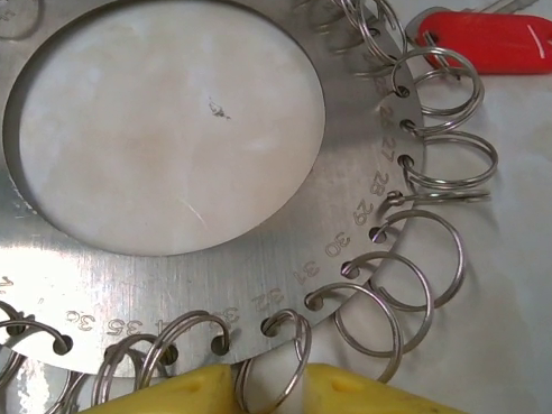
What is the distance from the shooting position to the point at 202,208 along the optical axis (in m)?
0.112

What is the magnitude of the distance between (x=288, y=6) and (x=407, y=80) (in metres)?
0.045

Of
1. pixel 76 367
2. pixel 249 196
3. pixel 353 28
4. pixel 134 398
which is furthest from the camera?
pixel 353 28

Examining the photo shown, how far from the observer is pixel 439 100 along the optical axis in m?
0.130

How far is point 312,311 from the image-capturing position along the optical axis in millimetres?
102

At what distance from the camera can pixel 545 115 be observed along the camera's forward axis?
130 millimetres

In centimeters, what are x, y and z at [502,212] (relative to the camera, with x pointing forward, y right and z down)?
(11.6, 5.9, 0.2)

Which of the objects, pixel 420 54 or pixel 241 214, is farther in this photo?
pixel 420 54

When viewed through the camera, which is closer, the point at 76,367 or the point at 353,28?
the point at 76,367

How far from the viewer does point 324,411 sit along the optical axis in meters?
0.069

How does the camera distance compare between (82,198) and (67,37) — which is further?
(67,37)

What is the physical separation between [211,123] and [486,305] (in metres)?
0.084

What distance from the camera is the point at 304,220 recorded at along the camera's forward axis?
0.365ft

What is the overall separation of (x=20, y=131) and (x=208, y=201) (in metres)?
0.056

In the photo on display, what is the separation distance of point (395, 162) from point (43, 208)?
9.2 centimetres

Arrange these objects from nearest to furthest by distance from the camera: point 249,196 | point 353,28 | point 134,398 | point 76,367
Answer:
point 134,398 → point 76,367 → point 249,196 → point 353,28

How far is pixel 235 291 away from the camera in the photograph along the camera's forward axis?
0.103 meters

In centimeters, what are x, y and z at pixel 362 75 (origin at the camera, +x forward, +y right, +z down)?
(13.0, 2.5, -3.8)

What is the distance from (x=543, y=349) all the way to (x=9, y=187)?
136 millimetres

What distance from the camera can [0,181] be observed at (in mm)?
112

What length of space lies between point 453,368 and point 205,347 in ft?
0.183

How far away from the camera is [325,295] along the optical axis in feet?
0.339

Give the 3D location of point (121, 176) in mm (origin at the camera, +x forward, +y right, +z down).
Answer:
(115, -40, -8)
